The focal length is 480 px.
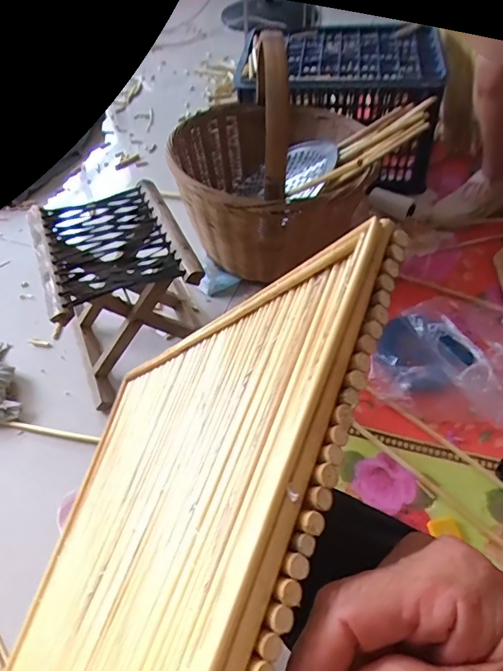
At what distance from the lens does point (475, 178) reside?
1.039m

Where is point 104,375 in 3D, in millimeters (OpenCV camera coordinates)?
(-261, 70, 850)

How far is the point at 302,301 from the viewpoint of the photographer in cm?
26.5

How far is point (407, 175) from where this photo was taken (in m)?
1.017

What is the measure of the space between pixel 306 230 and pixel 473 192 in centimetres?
50.7

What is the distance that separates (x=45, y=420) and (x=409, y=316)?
66.6cm

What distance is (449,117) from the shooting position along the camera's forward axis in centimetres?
101.0

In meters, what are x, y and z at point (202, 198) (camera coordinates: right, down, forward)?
(-0.086, -0.240, 0.842)

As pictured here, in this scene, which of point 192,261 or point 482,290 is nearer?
point 192,261

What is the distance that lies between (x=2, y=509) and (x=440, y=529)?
66.5 cm

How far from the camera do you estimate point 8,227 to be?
113.2cm

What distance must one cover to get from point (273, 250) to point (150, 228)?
0.785 feet

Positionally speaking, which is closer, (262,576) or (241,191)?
(262,576)

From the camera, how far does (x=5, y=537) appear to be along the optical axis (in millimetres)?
713

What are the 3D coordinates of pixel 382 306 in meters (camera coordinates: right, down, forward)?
(0.058, -0.013, 0.212)

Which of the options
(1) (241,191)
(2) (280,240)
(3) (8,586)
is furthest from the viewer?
(1) (241,191)

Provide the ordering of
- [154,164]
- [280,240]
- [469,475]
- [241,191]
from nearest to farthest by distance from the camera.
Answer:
[469,475], [280,240], [241,191], [154,164]

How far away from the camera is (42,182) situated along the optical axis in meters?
1.249

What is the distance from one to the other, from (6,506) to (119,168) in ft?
2.920

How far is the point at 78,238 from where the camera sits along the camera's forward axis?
783 mm

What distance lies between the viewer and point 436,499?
728mm

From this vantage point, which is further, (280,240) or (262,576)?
(280,240)
